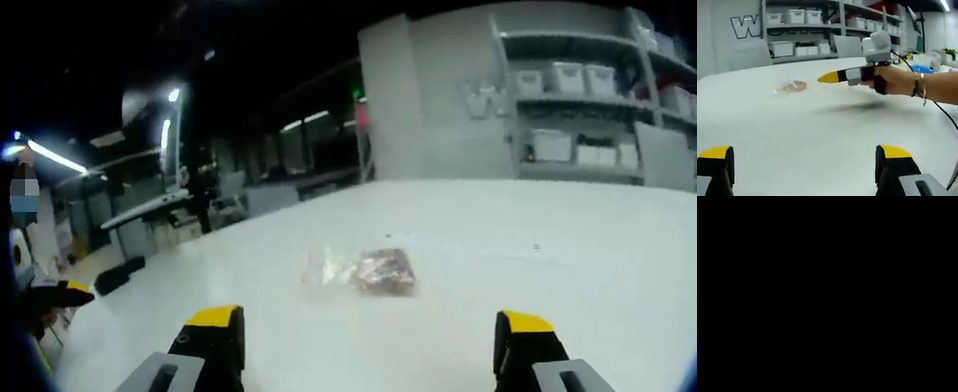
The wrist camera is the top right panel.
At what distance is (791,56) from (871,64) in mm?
2222

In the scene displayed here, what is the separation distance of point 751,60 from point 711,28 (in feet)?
4.77

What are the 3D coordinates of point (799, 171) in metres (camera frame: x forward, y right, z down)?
(0.170, -0.034, 0.103)

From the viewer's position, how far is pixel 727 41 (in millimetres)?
1826

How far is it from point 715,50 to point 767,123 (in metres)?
2.50

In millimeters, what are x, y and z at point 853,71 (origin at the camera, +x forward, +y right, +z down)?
(310, 60, -59)

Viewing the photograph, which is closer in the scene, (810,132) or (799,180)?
(799,180)

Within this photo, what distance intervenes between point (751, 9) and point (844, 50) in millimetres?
1954

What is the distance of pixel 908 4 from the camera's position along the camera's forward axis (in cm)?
354.3

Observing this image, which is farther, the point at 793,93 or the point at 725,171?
the point at 793,93

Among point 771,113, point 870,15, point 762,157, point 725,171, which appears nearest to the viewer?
point 725,171

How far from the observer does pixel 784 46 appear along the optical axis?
2.18 m

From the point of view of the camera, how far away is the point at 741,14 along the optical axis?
181.8 cm

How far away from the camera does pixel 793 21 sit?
1.94 m

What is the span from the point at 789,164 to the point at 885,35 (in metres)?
0.33

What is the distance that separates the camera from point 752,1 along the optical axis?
6.059 feet

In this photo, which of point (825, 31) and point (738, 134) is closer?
point (738, 134)

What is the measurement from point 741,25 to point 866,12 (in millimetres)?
2870

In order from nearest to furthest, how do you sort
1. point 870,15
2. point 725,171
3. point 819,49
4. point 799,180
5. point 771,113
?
1. point 725,171
2. point 799,180
3. point 771,113
4. point 819,49
5. point 870,15

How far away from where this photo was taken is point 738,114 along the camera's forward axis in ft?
1.03

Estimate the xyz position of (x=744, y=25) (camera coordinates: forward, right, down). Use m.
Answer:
(1.930, -1.470, -1.335)

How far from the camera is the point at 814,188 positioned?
144 mm

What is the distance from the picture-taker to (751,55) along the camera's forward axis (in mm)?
1315
